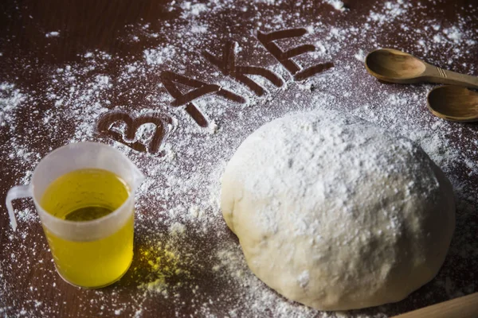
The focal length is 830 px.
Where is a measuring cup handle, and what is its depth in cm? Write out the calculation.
Pixel: (14, 195)
Edges: (10, 225), (21, 185)
Apparent size = √((21 − 10)² + (225 − 185)²) = 41 px
True size ≈ 3.2 cm
Depth = focal length × true size ÷ apparent size = 830 × 3.2 ÷ 41 = 64.8 cm
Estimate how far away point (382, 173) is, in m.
0.67
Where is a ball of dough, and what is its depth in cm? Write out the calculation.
Pixel: (337, 211)
Edges: (224, 172), (447, 247)
Apparent size = √((447 − 224)² + (247 − 172)²) = 235 px
True size ≈ 18.9 cm
Depth = focal length × true size ÷ apparent size = 830 × 18.9 ÷ 235 = 66.8 cm
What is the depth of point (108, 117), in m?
0.80
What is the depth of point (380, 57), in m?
0.86
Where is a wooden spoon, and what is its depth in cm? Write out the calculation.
Pixel: (454, 102)
Edges: (427, 98), (476, 109)
Apparent size = √((476 − 427)² + (109 − 98)²) = 50 px
True size ≈ 5.0 cm
Depth = focal length × true size ÷ apparent size = 830 × 5.0 ÷ 50 = 83.0 cm
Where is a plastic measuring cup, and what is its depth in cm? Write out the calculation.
Pixel: (84, 238)
Edges: (70, 144), (99, 287)
Apparent size = √((99 − 70)² + (287 − 144)²) = 146 px
True size ≈ 11.5 cm
Depth = focal length × true size ÷ apparent size = 830 × 11.5 ÷ 146 = 65.4 cm
